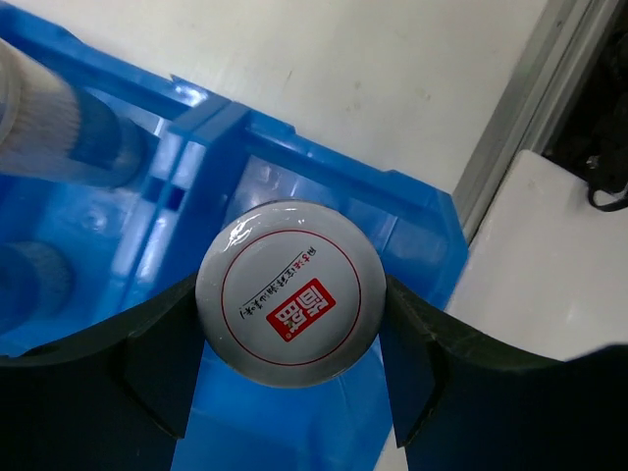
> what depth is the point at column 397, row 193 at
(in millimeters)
The depth is 250mm.
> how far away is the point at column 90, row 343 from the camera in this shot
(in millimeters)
The camera is 79mm from the point at column 90, row 343.
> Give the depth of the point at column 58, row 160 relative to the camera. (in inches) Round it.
About 8in.
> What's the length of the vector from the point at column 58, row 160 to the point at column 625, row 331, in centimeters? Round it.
Somewhere around 43cm.
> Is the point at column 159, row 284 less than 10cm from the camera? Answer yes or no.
No.
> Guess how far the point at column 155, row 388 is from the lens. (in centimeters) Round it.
The point at column 155, row 388 sits about 10cm away.
